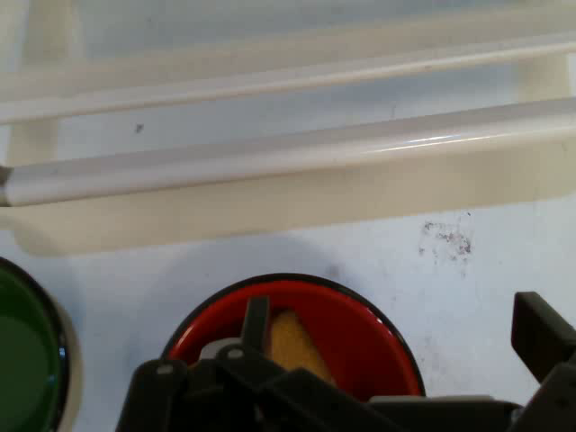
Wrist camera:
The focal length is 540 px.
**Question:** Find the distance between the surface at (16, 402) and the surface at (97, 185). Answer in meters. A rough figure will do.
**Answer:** 0.18 m.

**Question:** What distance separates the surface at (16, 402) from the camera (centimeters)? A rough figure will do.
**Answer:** 36 cm.

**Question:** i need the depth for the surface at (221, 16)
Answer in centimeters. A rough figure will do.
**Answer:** 42 cm.

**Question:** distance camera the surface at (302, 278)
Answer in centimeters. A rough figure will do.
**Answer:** 32 cm.

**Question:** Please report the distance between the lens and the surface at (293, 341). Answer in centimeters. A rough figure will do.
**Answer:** 32 cm.

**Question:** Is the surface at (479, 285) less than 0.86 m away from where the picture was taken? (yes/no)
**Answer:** Yes.

